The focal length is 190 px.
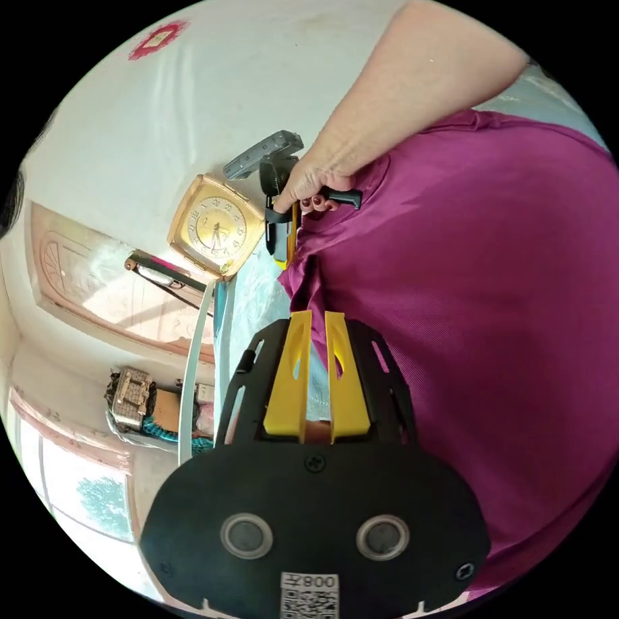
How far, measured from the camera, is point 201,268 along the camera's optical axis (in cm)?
80.9

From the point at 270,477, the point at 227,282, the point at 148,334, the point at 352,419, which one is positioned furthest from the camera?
the point at 148,334

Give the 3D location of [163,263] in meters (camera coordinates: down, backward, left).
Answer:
(-0.263, -0.861, 0.811)

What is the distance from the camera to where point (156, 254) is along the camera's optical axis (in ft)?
2.62

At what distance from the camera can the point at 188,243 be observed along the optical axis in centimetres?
75.5

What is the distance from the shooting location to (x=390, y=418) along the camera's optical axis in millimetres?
60

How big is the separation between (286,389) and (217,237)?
2.868 ft

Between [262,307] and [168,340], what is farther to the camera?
[168,340]

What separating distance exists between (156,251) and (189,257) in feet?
0.82

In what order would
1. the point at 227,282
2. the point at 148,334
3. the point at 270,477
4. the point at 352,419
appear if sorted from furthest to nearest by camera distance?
the point at 148,334
the point at 227,282
the point at 352,419
the point at 270,477

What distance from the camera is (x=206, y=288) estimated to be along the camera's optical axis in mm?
819

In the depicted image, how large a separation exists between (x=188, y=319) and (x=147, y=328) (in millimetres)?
415

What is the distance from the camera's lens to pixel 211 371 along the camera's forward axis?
1847mm

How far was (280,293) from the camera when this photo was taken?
446mm

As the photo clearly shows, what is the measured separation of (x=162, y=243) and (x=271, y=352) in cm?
106.3

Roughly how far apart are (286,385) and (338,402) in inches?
0.89

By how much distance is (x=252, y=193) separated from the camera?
71.1 centimetres

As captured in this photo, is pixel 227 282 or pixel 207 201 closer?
pixel 207 201

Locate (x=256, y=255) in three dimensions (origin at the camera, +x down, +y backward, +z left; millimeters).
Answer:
(-214, -714, 208)

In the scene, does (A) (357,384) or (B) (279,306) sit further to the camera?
(B) (279,306)

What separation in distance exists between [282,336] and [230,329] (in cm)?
59.7

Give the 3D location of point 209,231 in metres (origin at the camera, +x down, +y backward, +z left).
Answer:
(-0.350, -0.743, 0.446)

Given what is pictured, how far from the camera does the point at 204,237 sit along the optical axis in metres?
0.76
